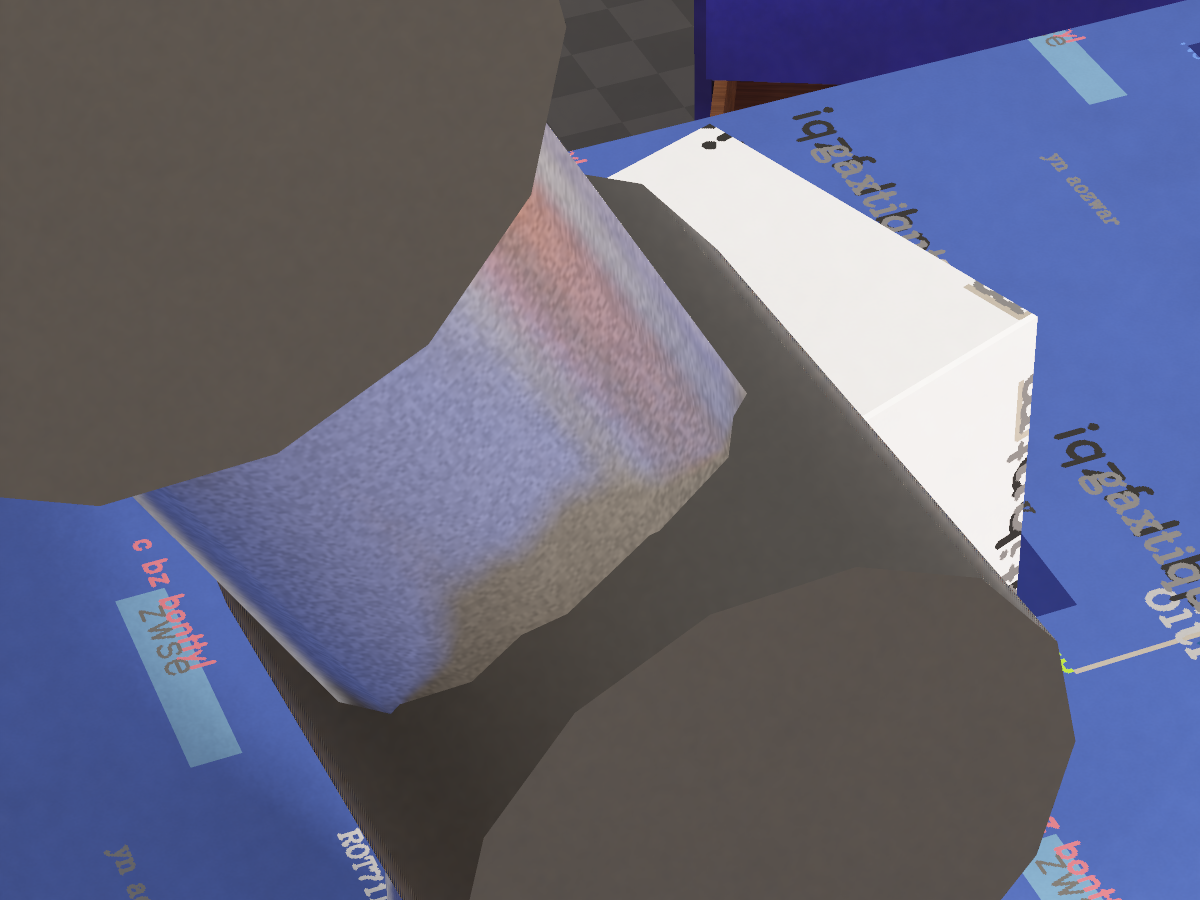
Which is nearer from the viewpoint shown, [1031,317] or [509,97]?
[509,97]

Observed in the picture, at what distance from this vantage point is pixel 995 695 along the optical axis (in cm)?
52.1

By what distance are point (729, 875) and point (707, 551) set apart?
0.180 ft

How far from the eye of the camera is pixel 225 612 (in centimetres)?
83.4

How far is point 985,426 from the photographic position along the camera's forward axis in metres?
0.67

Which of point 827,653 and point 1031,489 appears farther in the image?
point 1031,489

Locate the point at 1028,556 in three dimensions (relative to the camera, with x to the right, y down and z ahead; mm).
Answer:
(104, 26, 844)

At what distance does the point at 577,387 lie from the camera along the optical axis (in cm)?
47.8

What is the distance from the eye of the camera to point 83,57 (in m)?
0.39

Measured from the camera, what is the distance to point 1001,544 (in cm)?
70.0

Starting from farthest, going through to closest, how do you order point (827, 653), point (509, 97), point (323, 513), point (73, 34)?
1. point (827, 653)
2. point (323, 513)
3. point (509, 97)
4. point (73, 34)

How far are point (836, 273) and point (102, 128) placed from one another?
1.000 feet

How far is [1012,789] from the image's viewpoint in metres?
0.54

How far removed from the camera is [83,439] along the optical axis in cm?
41.7

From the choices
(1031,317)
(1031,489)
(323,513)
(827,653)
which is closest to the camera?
(323,513)

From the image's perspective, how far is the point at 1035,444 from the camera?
0.88m

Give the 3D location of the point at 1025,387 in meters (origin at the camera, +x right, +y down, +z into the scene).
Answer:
(0.083, -0.012, 0.678)

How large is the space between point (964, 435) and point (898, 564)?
0.18 meters

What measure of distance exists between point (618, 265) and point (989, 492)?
214 millimetres

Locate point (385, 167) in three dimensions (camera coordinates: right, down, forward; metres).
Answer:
(-0.025, -0.034, 0.413)

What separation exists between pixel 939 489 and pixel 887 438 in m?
0.03
